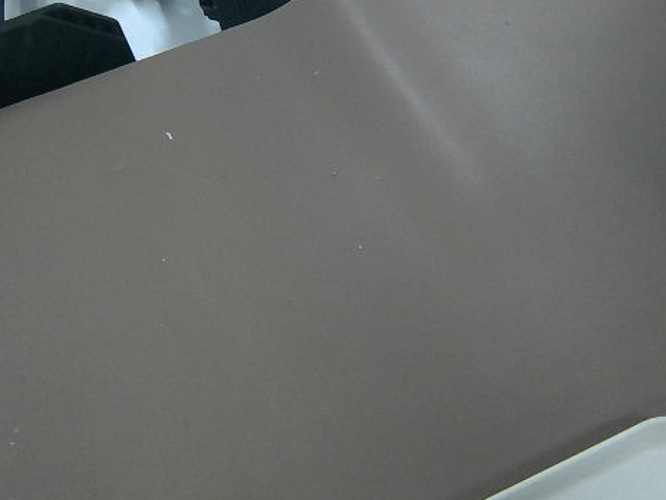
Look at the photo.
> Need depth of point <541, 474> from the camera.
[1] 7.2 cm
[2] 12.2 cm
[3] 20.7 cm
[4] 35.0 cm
4
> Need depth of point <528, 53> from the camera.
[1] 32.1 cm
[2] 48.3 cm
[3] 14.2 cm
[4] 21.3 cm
2
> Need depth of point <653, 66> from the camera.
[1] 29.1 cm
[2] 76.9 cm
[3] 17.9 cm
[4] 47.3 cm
4
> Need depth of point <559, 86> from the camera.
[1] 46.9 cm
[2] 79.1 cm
1
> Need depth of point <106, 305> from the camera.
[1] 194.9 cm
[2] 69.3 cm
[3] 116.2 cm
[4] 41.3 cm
4
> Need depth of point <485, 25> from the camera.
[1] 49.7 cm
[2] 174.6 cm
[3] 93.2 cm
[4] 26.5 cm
1
